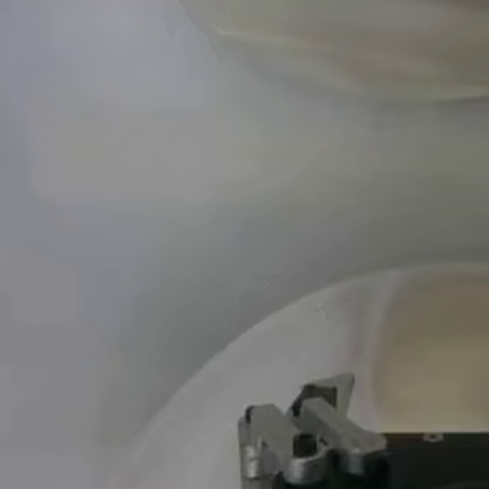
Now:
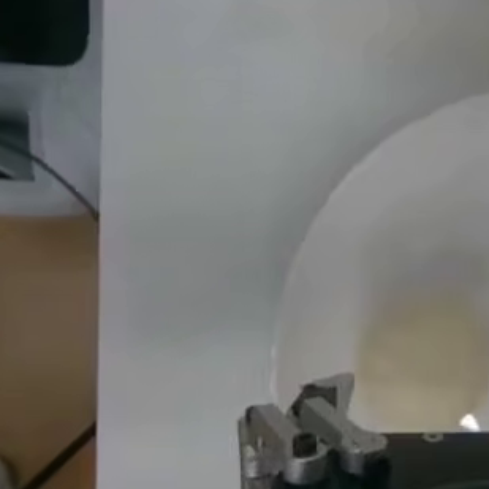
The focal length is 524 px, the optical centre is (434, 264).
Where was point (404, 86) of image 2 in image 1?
[278, 241]
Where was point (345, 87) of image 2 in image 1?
[199, 244]
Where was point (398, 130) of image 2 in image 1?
[268, 299]
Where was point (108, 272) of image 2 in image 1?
out of view
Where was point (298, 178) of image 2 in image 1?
[131, 365]
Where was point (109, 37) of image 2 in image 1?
out of view
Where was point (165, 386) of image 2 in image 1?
out of view
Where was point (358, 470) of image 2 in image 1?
on the gripper
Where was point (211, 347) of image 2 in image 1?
out of view
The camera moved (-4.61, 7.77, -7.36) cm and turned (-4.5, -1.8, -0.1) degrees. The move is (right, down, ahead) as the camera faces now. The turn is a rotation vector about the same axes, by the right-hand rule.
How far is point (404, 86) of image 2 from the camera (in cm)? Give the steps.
Same point in image 1: (278, 241)
Lens distortion: small
Without the rotation = (278, 241) rotated by (4.5, 1.8, 0.1) degrees = (295, 200)
Disparity in y = 200 - 86 = 114 px
Pixels from centre = 200 - 264 = -64 px
Depth = (focal length × move down - pixels from centre × move ahead) / disparity = (524 × 7.77 - (-64) × (-7.36)) / 114 = (4071.48 - 471.04) / 114 = 3600.44 / 114 = 31.6 cm
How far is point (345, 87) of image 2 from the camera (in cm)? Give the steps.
Same point in image 1: (199, 244)
Lens distortion: small
Without the rotation = (199, 244) rotated by (4.5, 1.8, 0.1) degrees = (217, 203)
Disparity in x = 217 - 345 = -128 px
Pixels from centre = 217 - 434 = -217 px
Depth = (focal length × move right - pixels from centre × move ahead) / disparity = (524 × (-4.61) - (-217) × (-7.36)) / (-128) = (-2415.64 - 1597.12) / (-128) = -4012.76 / (-128) = 31.3 cm
